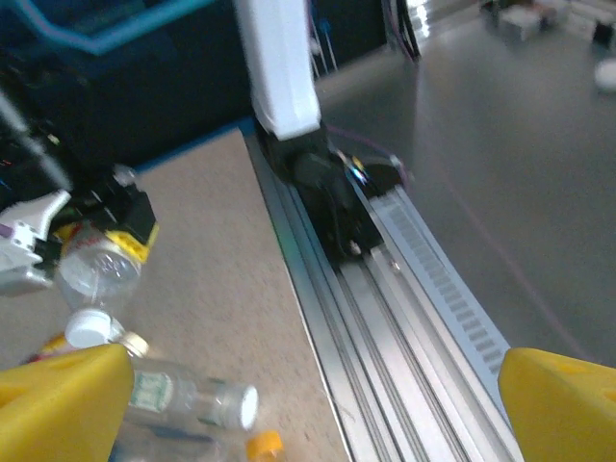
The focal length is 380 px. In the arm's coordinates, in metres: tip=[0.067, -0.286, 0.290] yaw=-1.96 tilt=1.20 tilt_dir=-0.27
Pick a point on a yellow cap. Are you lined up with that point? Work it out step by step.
Yellow cap: pixel (266, 443)
Going straight down, the gripper lands: below the image
Error right in the image ≈ -0.112 m
Error up in the image ≈ 0.030 m
Image right, in the arm's axes = (cos(yaw), sin(yaw)) = (cos(-1.96), sin(-1.96)) = (-0.379, -0.925)
Image up, in the arm's axes = (-sin(yaw), cos(yaw)) = (0.925, -0.379)
Move = error right × image right + error up × image up = -0.112 × (-0.379, -0.925) + 0.030 × (0.925, -0.379) = (0.070, 0.092) m
Goal = tip + move = (0.067, -0.286) + (0.070, 0.092) = (0.137, -0.194) m
Length of the move = √(0.070² + 0.092²) = 0.116 m
Lined up (within 0.02 m)? 0.116 ≥ 0.02, so no
